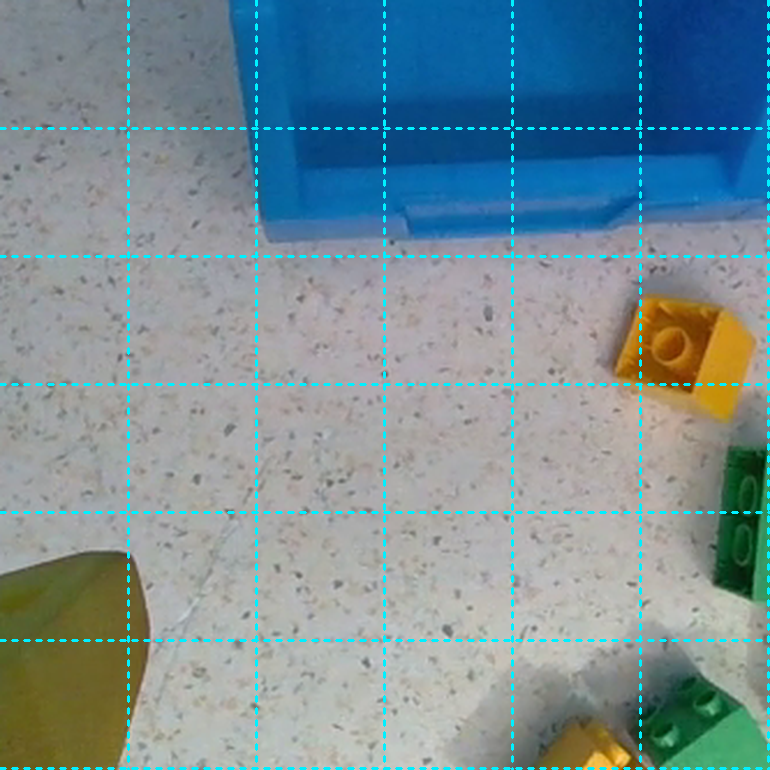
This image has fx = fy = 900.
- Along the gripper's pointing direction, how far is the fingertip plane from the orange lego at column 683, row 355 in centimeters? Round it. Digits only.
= 18
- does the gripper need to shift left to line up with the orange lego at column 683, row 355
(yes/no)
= no
